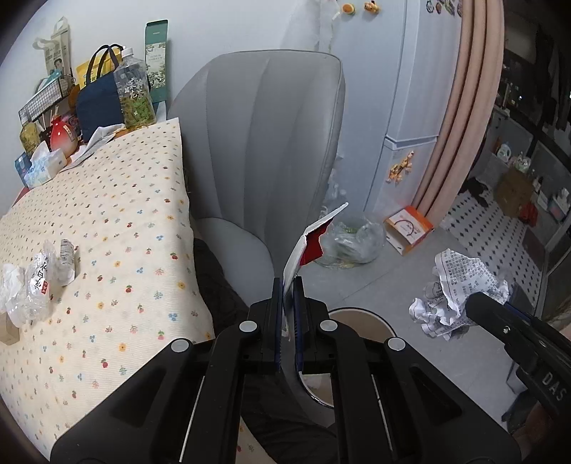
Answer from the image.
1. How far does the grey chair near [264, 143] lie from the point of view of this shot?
The grey chair near [264, 143] sits about 43 centimetres away.
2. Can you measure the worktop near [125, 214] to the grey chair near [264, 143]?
31 centimetres or so.
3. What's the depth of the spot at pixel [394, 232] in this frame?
110 centimetres from the camera.
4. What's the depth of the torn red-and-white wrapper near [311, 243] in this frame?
It's 11 centimetres away.
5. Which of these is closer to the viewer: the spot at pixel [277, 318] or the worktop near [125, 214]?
The spot at pixel [277, 318], by the look of it.
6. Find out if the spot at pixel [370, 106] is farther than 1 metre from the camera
No
